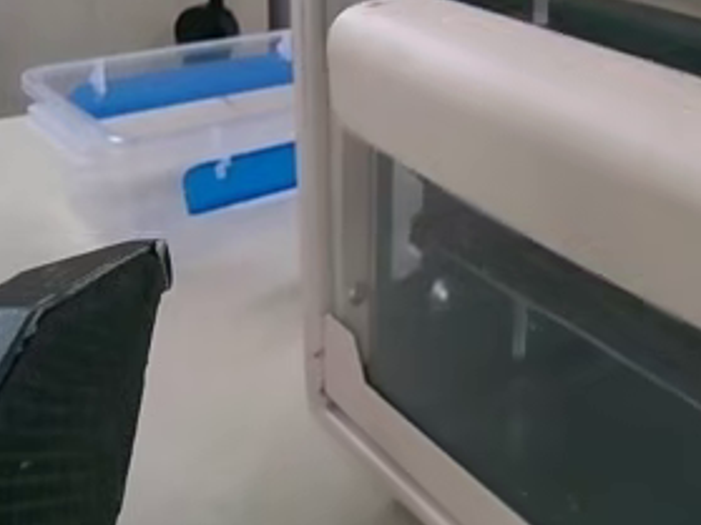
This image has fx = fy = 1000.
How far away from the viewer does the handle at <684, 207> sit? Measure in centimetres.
Somewhere near 12.6 cm.
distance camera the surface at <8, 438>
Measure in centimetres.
The surface at <8, 438> sits about 7.2 cm away.
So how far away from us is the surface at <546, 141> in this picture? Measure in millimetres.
Estimated at 151 mm.
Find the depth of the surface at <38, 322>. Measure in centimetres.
That's 7.8 cm.
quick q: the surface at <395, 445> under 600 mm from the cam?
yes
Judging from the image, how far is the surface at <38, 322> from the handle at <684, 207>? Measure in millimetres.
Roughly 83 mm in a straight line.
